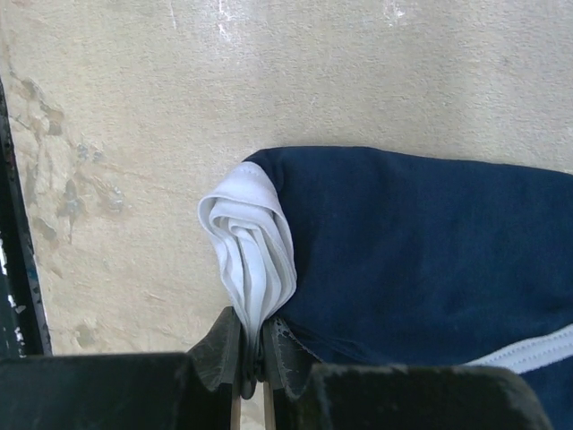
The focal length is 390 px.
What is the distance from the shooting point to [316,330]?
0.144 metres

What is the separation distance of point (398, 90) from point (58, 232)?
16.3 cm

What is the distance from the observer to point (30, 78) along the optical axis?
0.543 feet

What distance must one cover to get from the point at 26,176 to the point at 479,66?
195 millimetres

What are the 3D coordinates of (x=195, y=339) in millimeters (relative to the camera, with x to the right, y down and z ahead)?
(-42, 57, 175)

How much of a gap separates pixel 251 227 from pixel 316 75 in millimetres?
61

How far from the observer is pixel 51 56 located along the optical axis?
0.161m

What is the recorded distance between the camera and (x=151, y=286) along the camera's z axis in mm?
174

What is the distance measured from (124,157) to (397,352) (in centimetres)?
13.5

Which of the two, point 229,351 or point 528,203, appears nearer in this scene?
point 229,351

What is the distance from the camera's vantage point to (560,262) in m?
0.128

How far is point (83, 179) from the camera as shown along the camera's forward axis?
17.0 cm

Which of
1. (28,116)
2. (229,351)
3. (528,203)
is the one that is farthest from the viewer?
(28,116)

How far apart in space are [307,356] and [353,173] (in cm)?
6.7

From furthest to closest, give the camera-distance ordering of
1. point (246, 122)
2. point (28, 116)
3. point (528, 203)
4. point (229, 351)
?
point (28, 116) → point (246, 122) → point (528, 203) → point (229, 351)

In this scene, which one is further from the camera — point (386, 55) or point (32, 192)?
point (32, 192)

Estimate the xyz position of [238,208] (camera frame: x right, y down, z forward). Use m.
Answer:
(-0.015, -0.002, 0.122)

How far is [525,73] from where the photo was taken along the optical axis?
0.417 feet

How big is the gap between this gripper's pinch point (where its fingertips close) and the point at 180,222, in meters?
0.051

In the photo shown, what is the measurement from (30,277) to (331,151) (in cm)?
16.5

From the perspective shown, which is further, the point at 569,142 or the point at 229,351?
the point at 569,142

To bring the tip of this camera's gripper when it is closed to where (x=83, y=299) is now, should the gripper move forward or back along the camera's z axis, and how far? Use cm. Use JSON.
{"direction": "forward", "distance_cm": 3.9}

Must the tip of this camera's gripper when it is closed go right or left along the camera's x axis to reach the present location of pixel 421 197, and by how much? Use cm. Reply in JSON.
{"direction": "right", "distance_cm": 5.7}

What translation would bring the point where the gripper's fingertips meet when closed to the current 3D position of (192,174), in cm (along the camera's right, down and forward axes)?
(-2.6, -5.5, 1.3)

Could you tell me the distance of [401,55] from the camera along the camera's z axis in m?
0.133

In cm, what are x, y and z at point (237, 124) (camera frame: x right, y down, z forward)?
(-1.9, -3.5, 15.0)

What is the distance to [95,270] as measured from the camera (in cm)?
17.9
